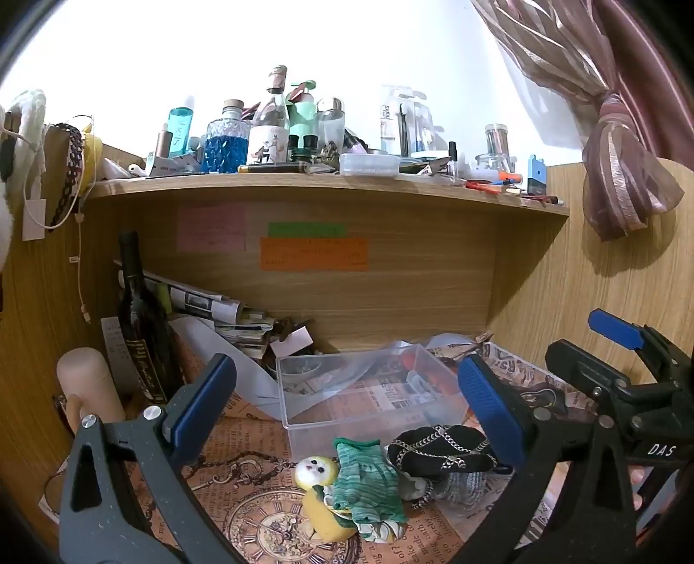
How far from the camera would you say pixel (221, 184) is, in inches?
10 in
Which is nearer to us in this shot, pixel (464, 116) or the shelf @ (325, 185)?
the shelf @ (325, 185)
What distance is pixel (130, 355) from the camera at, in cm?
25 cm
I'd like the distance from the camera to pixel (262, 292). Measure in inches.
19 in
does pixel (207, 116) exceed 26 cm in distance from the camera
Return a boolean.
true
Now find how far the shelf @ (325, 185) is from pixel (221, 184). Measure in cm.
11 cm
